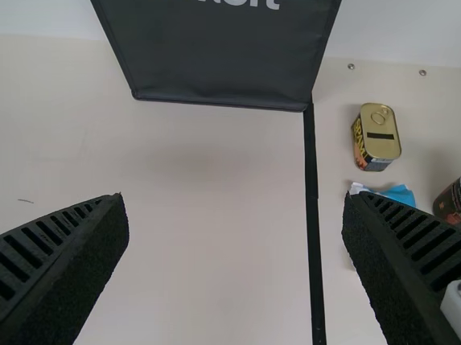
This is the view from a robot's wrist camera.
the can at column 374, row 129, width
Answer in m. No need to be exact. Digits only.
0.06

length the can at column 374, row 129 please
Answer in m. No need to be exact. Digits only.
0.11

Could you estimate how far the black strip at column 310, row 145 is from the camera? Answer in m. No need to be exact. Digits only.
0.51

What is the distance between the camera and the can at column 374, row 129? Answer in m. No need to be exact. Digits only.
0.48

